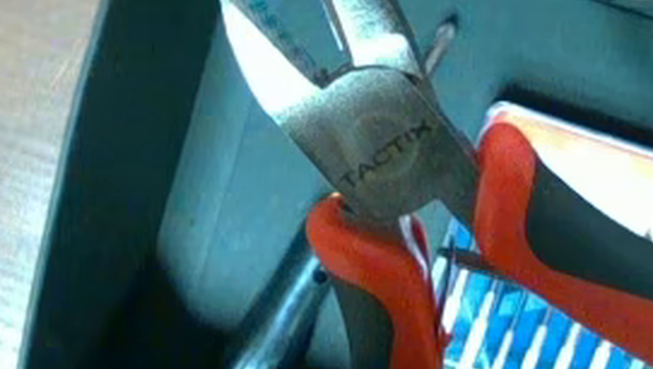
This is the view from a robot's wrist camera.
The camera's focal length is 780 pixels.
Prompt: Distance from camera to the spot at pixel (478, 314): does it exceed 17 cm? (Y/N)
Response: Y

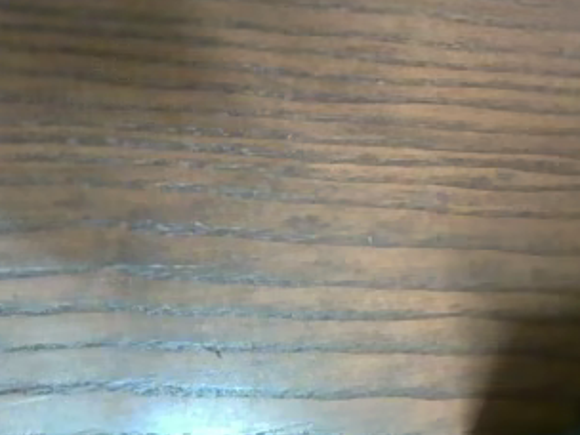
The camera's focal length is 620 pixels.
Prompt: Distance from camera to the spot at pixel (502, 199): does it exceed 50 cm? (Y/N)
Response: N

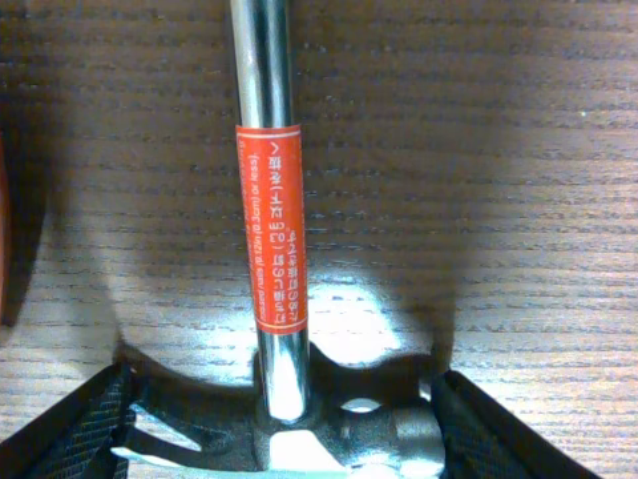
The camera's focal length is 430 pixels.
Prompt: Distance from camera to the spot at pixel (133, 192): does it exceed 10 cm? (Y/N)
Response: N

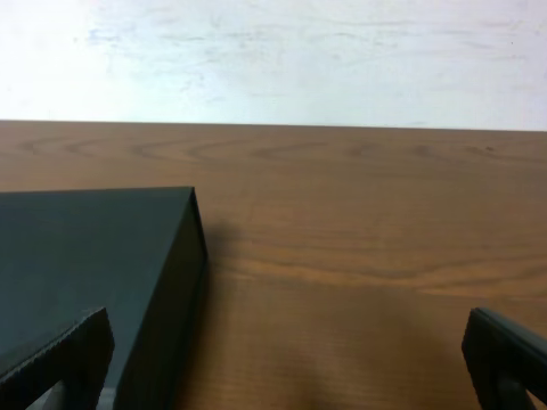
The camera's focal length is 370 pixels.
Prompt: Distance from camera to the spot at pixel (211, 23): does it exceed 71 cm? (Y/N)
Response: N

